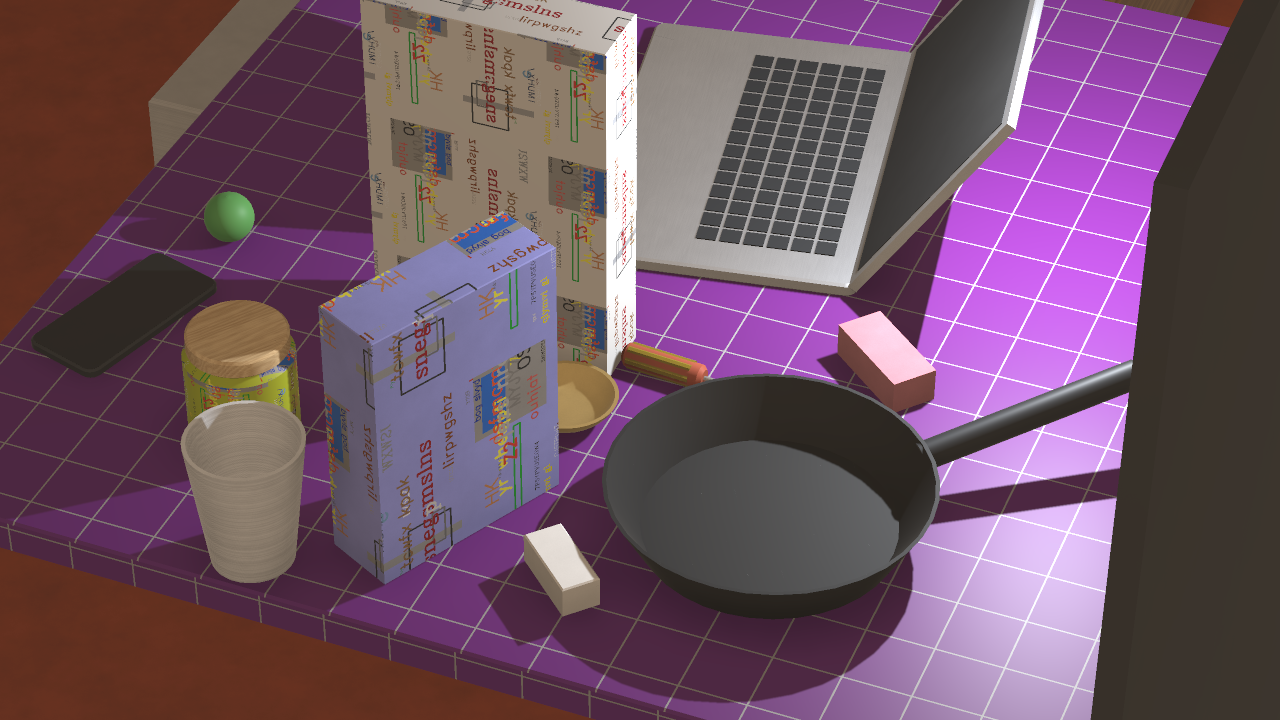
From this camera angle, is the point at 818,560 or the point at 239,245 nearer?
the point at 818,560

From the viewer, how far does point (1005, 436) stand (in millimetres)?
2542

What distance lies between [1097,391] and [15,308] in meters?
1.749

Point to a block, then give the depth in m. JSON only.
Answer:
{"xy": [562, 569], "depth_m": 2.456}

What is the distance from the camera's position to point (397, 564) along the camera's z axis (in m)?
2.480

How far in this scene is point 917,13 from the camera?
3.052 meters

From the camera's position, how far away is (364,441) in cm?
241.2

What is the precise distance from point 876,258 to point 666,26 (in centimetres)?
40.0

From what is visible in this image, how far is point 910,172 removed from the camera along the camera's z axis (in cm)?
276.3

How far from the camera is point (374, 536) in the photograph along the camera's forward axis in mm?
2461

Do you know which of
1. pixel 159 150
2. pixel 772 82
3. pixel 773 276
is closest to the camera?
pixel 773 276

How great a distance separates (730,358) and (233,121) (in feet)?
1.677

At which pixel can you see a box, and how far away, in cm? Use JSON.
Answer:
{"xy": [511, 143], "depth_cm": 255.4}

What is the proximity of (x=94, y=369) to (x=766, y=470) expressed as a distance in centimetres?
51.5

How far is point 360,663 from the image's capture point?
138.41 inches

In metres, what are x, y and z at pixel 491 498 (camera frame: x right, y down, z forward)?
(-0.106, 0.099, 2.518)

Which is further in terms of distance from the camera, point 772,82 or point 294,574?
point 772,82

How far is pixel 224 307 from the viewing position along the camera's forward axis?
8.447ft

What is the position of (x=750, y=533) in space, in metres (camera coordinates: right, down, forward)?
(0.079, 0.124, 2.519)
